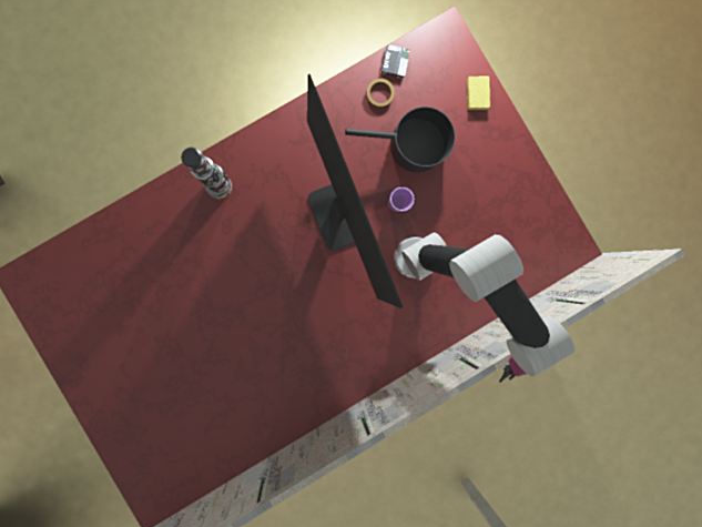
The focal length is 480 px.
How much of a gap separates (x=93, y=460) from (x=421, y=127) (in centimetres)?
226.5

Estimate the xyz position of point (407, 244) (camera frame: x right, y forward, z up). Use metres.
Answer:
(0.193, 1.657, 0.067)

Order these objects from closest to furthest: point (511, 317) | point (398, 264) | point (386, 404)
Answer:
1. point (511, 317)
2. point (386, 404)
3. point (398, 264)

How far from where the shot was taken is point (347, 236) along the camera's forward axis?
1663mm

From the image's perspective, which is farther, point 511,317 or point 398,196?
point 398,196

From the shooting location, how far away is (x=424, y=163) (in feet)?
5.568

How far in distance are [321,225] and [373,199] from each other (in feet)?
0.680

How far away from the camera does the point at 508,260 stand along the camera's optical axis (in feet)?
3.406

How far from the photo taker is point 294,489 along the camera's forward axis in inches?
51.41

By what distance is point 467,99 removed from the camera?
171.3 cm

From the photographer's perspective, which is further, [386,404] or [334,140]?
[386,404]

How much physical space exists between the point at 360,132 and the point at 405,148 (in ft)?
0.715

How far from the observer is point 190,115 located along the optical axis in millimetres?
2433

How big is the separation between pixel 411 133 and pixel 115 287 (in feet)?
3.816

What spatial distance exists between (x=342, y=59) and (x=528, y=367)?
1934mm

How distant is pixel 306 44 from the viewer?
8.189 feet

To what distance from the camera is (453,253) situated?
1201 millimetres

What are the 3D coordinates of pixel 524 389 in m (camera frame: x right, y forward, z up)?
(0.909, 2.588, -0.663)

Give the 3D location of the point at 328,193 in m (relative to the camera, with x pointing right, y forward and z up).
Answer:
(-0.078, 1.658, 0.246)

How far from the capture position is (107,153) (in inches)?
94.10

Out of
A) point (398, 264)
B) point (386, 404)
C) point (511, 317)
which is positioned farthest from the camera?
point (398, 264)

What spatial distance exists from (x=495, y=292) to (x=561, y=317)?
0.452 m
